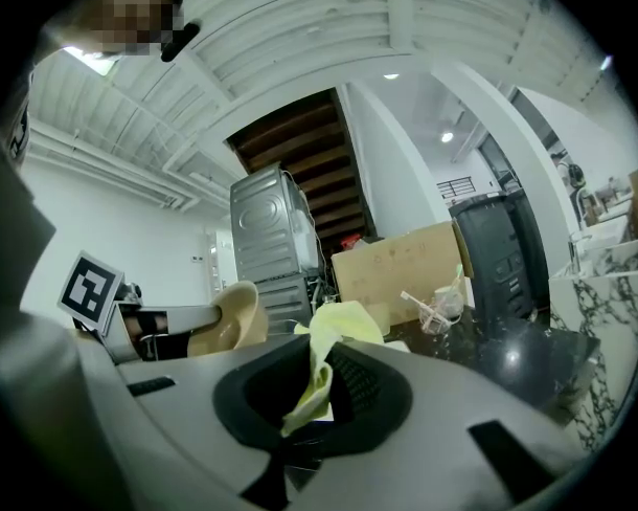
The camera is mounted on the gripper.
Of the surface at (257, 333) and the surface at (264, 275), the camera is farther from the surface at (264, 275).
Depth-wise, of the surface at (220, 158) and the surface at (231, 340), the nearer is the surface at (231, 340).
The Euclidean distance from the surface at (257, 333) to the surface at (336, 129) measures 191.8 cm.
The distance between the lens and the surface at (313, 348) is 9.6 cm.
